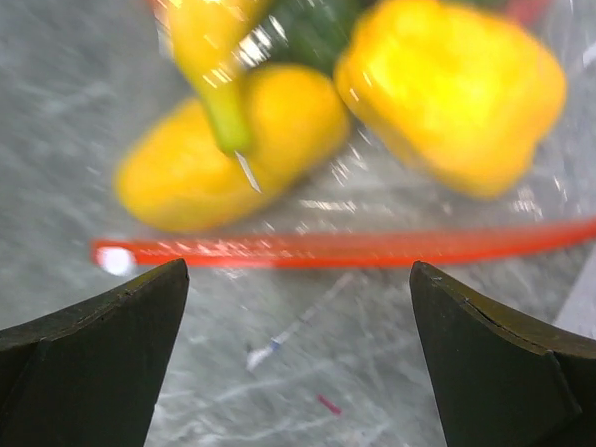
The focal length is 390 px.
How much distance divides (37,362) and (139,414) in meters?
0.050

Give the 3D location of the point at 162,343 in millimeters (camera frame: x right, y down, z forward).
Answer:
(-43, 38, 127)

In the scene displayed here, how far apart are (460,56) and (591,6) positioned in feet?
0.429

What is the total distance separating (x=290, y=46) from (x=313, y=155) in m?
0.049

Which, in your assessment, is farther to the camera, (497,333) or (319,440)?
(319,440)

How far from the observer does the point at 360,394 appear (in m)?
0.222

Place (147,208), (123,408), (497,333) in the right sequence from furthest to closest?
(147,208), (123,408), (497,333)

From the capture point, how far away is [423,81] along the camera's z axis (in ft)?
0.492

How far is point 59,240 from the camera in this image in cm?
24.1

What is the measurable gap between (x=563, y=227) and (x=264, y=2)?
0.192 m

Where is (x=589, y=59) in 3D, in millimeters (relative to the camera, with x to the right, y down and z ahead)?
(162, -91, 211)

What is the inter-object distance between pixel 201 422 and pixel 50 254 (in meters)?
0.136

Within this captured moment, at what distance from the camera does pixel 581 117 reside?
0.211 m

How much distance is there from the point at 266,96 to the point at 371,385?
16.5cm

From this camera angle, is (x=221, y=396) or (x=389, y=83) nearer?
(x=389, y=83)

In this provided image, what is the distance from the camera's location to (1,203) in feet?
0.804

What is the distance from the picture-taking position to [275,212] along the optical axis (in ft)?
0.747

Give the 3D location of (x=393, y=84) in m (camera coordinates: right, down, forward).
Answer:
(0.038, -0.055, 0.153)

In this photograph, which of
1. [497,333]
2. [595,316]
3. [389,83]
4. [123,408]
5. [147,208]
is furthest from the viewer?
[595,316]

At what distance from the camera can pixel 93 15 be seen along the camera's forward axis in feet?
0.785

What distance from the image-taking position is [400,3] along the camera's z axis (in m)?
0.154

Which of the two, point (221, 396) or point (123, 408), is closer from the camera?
point (123, 408)

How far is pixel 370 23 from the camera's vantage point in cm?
16.0
